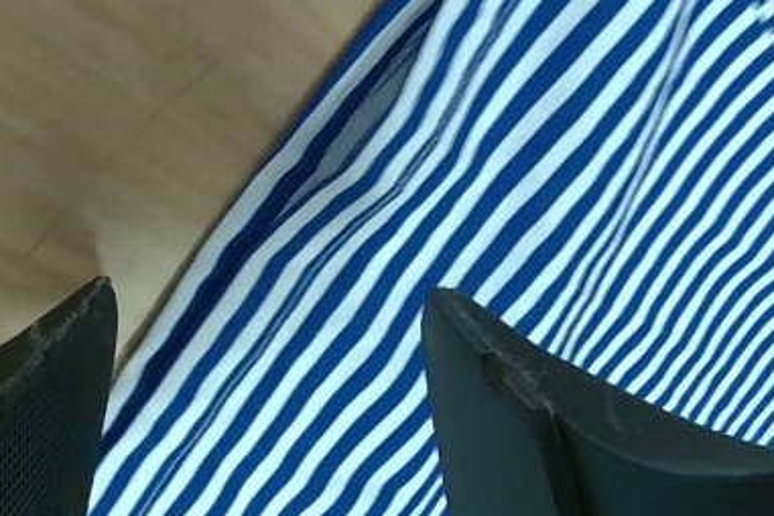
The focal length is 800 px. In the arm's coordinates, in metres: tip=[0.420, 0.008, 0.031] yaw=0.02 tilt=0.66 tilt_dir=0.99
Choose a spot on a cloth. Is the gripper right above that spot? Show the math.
Cloth: pixel (582, 129)
Spot straight below the gripper: (240, 260)
Offset right in the image ≈ 0.086 m
Offset up in the image ≈ 0.019 m
Image right, in the arm's axes = (cos(yaw), sin(yaw)) = (cos(0.02), sin(0.02)) = (1.000, 0.020)
Image up, in the arm's axes = (-sin(yaw), cos(yaw)) = (-0.020, 1.000)
Move = offset right · image right + offset up · image up = 0.086 · (1.000, 0.020) + 0.019 · (-0.020, 1.000) = (0.086, 0.021) m
New position = tip + move = (0.420, 0.008) + (0.086, 0.021) = (0.506, 0.029) m
Distance to move = √(0.086² + 0.021²) = 0.089 m
Lined up (within 0.02 m)? 0.089 ≥ 0.02, so no
